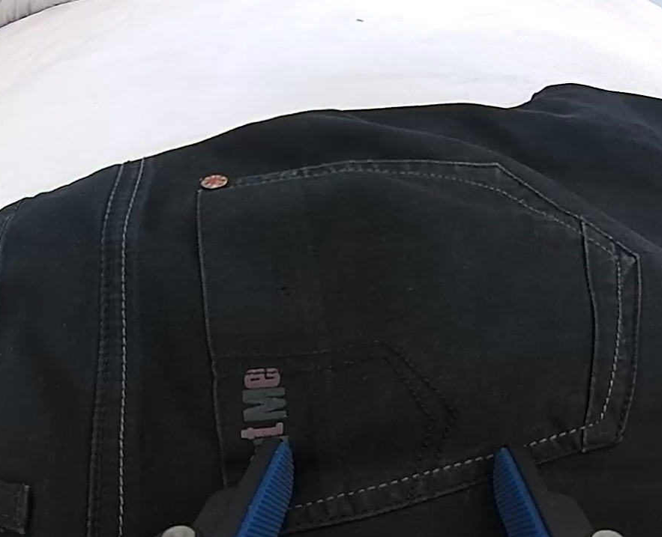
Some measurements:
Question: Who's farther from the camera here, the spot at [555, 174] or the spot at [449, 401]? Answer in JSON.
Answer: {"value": "spot at [555, 174]"}

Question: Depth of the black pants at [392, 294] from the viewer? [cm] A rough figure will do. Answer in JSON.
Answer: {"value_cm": 14}

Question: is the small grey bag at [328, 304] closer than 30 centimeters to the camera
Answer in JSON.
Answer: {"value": null}

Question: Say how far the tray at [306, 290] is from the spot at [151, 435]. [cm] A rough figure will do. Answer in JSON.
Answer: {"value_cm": null}

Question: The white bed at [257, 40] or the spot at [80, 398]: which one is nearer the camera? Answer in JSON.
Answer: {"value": "spot at [80, 398]"}

